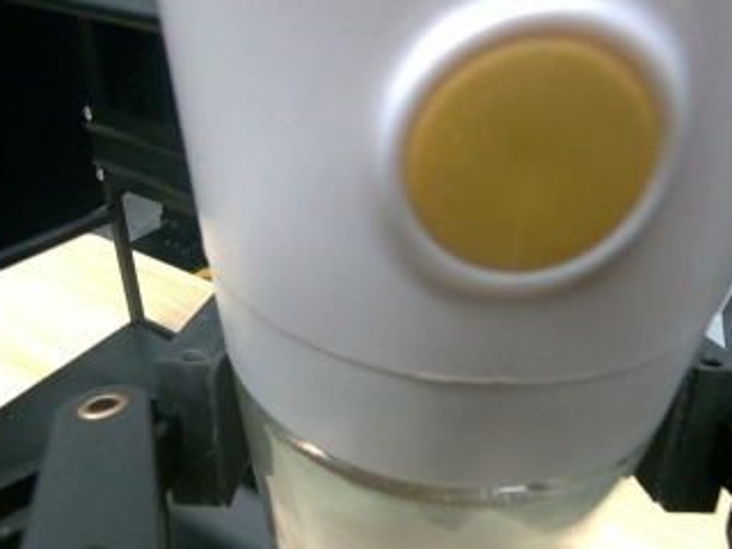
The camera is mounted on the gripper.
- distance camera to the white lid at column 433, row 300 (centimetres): 5
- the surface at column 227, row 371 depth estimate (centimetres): 8
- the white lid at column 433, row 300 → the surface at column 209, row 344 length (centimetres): 4
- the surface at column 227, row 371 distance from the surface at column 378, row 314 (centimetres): 4
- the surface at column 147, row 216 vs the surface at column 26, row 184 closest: surface at column 26, row 184
